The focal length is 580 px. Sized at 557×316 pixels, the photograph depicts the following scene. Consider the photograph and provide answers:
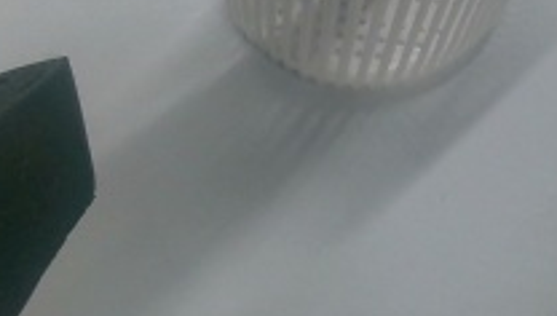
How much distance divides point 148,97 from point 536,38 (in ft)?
0.536

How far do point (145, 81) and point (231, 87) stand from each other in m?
0.032

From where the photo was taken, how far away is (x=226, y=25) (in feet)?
0.777

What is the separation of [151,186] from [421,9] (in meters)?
0.108

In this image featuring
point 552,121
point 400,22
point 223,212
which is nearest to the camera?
point 400,22

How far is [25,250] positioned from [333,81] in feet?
0.510

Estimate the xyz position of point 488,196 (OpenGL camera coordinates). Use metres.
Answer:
(0.077, -0.014, -0.207)

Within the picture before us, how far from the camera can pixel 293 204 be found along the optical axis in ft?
0.668

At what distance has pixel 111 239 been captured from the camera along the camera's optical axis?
197 mm

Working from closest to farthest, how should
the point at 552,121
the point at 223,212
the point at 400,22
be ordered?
the point at 400,22 → the point at 223,212 → the point at 552,121

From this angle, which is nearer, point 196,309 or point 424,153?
point 196,309

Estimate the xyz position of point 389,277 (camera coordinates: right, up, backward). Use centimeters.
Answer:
(3.7, -4.0, -19.3)

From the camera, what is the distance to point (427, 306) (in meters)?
0.189

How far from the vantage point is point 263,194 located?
0.672 ft

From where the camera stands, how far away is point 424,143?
216mm

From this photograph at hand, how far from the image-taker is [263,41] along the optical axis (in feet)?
0.707

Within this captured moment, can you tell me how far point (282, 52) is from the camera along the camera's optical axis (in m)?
0.212

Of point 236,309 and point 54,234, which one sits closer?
point 54,234

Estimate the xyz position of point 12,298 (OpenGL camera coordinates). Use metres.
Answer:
(-0.032, -0.017, -0.075)

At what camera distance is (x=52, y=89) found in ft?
0.265

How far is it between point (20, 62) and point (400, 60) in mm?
140
